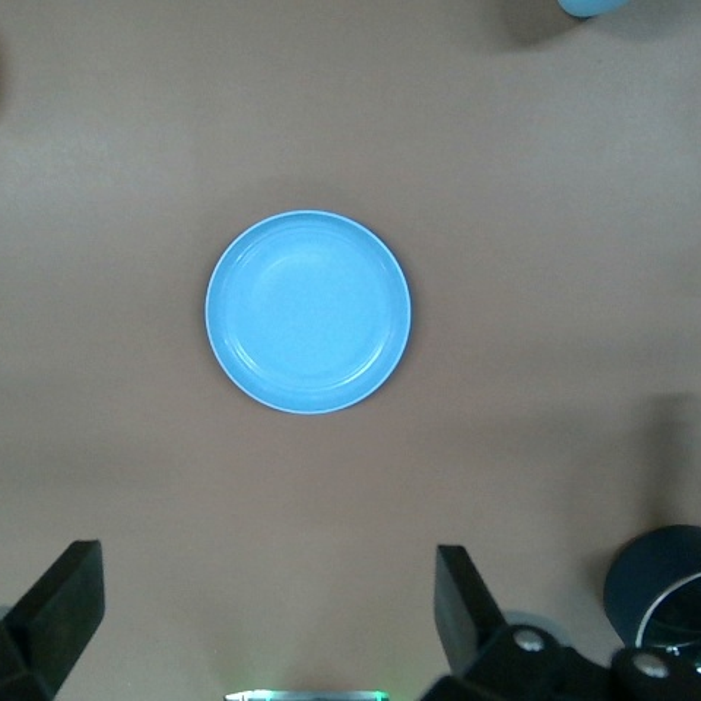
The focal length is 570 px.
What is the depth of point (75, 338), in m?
0.592
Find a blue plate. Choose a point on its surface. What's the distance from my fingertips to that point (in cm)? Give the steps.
Where the fingertips would meet: pixel (274, 558), depth ≈ 16.4 cm
Blue plate: pixel (305, 307), depth ≈ 56.9 cm
Ahead = object depth − fingertip depth = 56.9 − 16.4 = 40.5 cm
Right of the fingertips ≈ 0.5 cm
Down from the fingertips ≈ -10.5 cm
Straight-line distance = √(ahead² + right² + down²) = √(40.5² + 0.5² + (-10.5)²) = 41.8 cm
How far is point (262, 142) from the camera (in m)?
0.542
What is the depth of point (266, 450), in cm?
61.0
